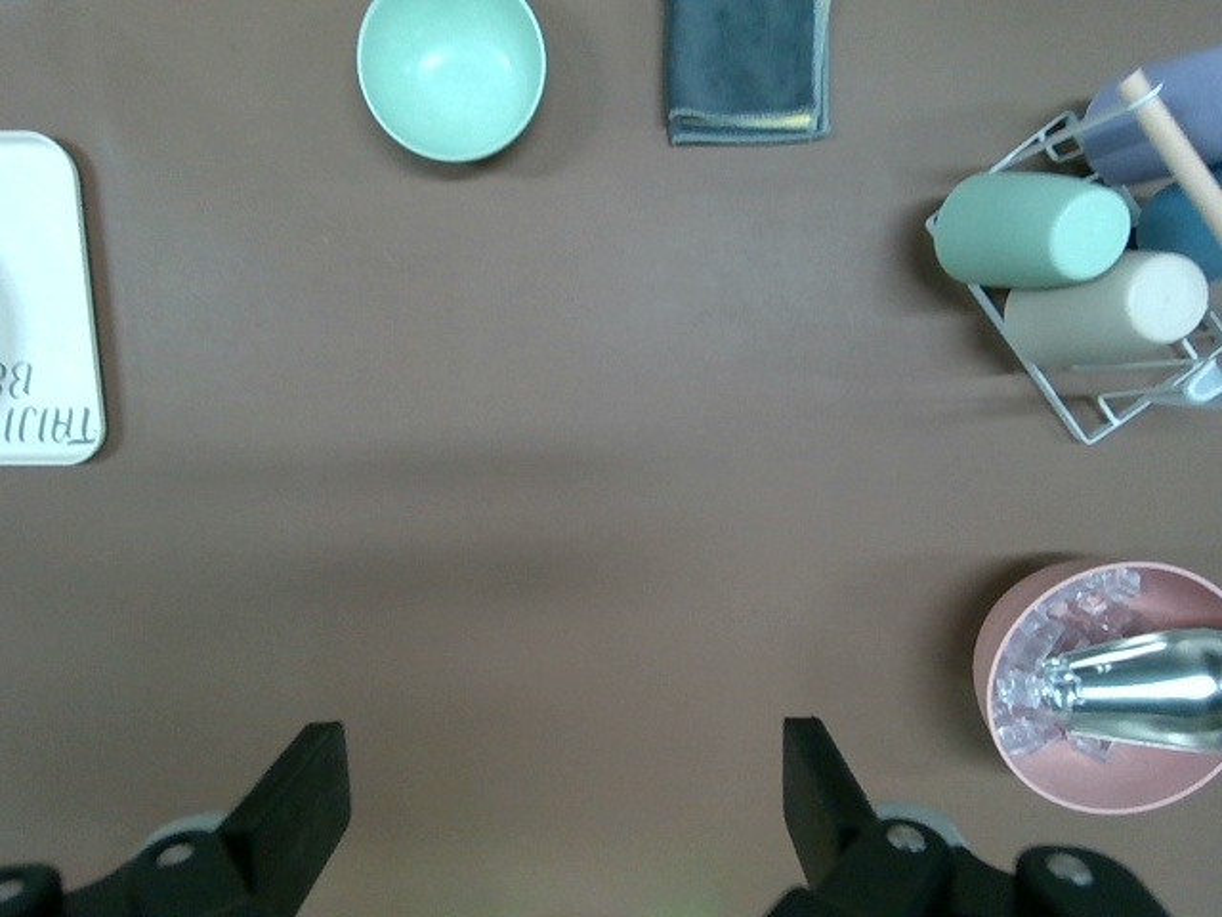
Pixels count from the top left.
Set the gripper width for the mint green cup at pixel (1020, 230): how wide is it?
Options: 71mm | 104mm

71mm

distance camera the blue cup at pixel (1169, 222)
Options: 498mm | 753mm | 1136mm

498mm

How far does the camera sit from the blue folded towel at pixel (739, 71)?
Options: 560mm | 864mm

560mm

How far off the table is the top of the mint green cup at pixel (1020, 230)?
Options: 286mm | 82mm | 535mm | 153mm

153mm

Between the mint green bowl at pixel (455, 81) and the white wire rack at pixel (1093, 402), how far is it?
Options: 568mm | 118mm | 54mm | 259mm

568mm

